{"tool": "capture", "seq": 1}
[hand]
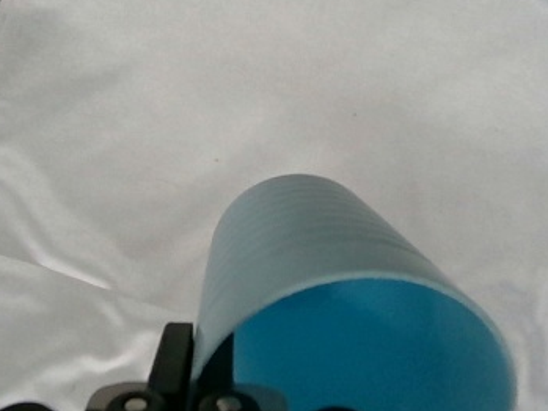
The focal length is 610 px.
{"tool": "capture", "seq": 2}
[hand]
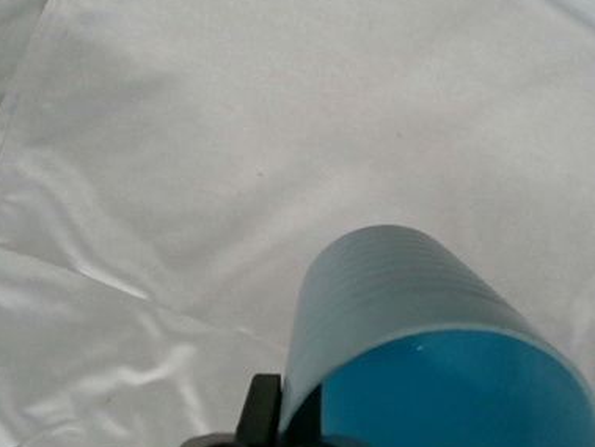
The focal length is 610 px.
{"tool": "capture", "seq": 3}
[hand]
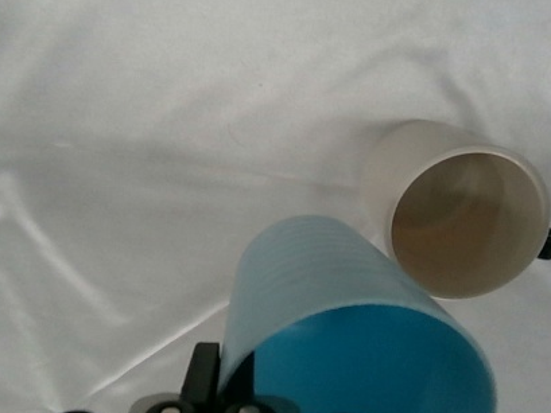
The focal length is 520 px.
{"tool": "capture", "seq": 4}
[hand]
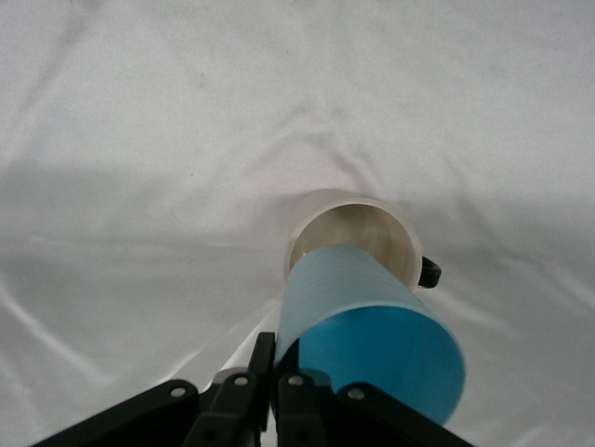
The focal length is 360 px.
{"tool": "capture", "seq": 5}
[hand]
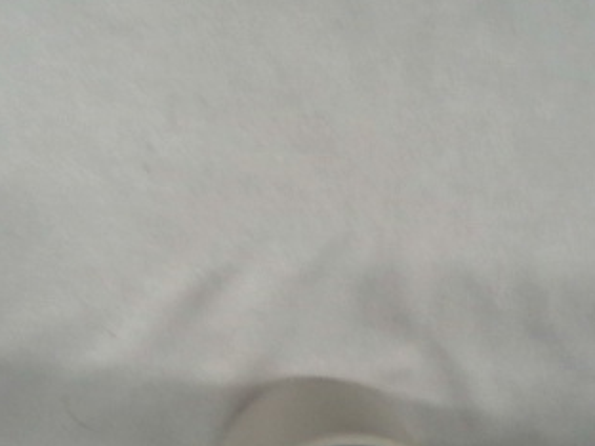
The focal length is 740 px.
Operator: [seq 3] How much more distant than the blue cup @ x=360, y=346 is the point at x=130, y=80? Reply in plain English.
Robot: It's 11.1 centimeters farther away.
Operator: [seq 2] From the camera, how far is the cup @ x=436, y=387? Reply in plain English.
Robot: Depth: 21.8 centimeters.
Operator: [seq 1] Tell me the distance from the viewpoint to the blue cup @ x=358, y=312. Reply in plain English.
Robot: Roughly 22.4 centimeters.
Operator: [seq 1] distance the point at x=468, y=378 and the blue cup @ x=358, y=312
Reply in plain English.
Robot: 5.8 centimeters or so.
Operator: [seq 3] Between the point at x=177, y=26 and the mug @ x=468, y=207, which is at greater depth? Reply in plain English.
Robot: The mug @ x=468, y=207.
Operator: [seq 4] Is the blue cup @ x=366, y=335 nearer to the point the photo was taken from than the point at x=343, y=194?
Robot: Yes
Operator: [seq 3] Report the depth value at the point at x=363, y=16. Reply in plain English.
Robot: Close to 33.1 centimeters.
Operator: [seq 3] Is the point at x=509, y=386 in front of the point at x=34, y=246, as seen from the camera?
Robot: No
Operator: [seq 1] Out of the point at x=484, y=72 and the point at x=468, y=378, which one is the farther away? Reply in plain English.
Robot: That would be the point at x=484, y=72.
